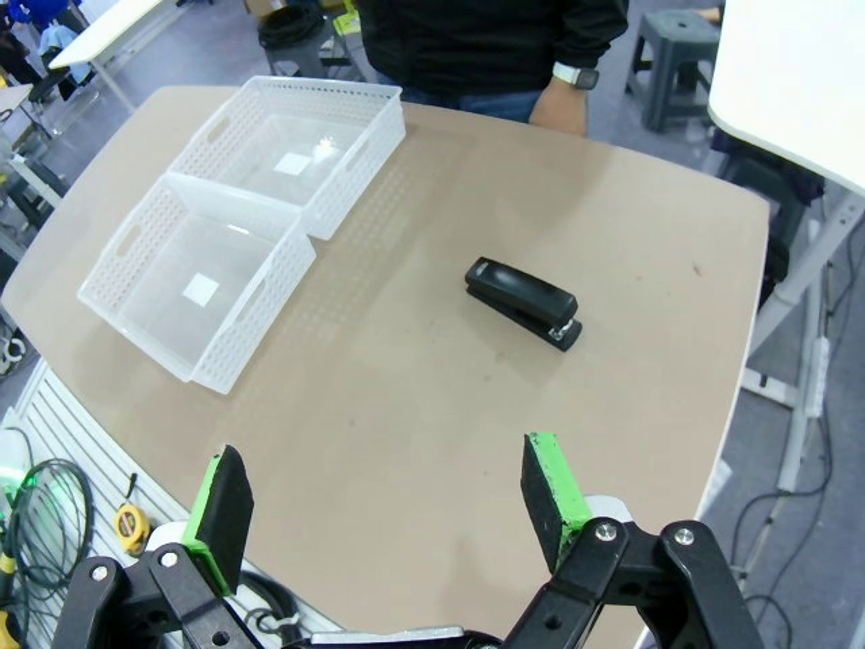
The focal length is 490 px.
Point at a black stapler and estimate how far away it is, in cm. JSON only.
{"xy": [533, 303], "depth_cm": 42.1}
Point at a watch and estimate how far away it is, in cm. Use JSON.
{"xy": [581, 77], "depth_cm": 56.4}
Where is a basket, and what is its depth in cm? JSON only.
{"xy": [304, 142], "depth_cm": 65.4}
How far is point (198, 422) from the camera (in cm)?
49.7
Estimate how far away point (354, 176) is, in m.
0.552
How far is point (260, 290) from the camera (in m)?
0.484
